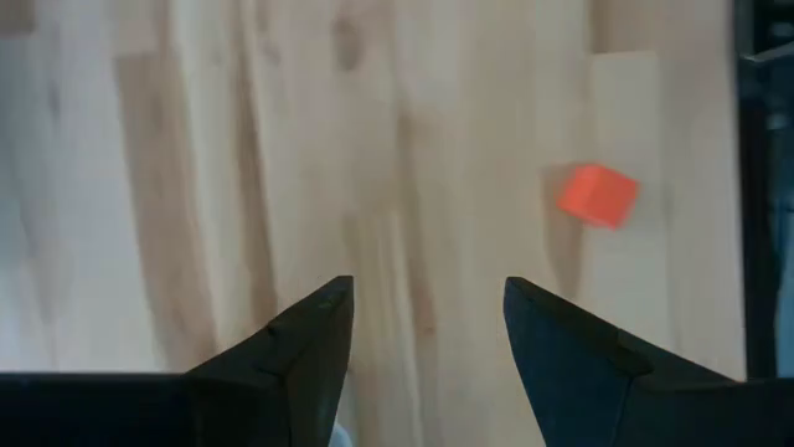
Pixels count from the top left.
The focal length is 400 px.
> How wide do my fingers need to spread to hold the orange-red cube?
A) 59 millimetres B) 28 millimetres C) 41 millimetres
C
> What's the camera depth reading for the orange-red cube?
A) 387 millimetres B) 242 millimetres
B
